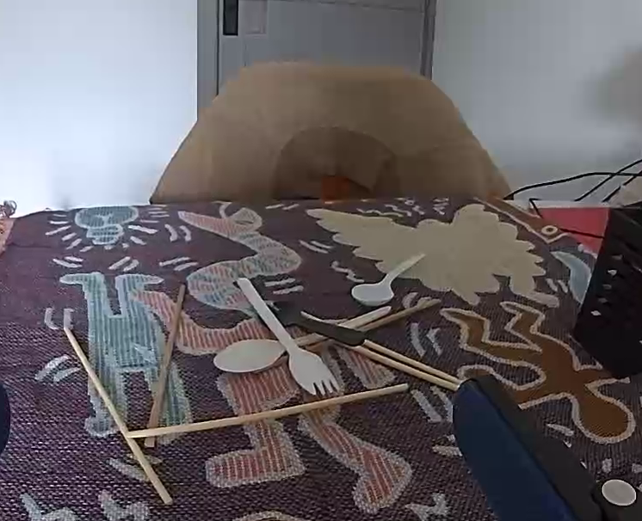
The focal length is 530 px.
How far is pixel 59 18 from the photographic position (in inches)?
58.14

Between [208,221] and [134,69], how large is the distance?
50.67 inches

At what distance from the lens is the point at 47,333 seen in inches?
14.89

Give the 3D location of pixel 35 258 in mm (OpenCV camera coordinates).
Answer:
(-289, 1, 486)

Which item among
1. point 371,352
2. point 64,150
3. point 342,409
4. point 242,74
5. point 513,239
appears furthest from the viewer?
point 64,150

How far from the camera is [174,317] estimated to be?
0.417 metres

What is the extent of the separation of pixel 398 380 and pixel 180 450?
0.545 feet

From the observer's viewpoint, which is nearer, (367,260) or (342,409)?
(342,409)

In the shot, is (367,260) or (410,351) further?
(367,260)

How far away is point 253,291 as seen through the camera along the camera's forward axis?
0.468 metres

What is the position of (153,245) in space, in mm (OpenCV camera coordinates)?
(-177, -15, 543)

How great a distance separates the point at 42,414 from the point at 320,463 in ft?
0.588

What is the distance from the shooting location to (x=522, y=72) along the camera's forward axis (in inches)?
55.23

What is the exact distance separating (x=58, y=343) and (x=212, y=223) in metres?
0.272

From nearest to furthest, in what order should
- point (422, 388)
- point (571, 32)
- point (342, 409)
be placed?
point (342, 409) < point (422, 388) < point (571, 32)

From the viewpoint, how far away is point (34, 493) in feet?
0.806

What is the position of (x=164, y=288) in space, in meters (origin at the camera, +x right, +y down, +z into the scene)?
(-0.141, 0.026, 0.467)

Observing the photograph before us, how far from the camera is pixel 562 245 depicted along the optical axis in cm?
63.0

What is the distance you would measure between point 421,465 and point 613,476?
0.137m

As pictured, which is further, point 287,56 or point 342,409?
point 287,56

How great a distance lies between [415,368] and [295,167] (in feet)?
1.735

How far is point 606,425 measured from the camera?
1.125 feet

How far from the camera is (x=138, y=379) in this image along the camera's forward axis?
1.145ft
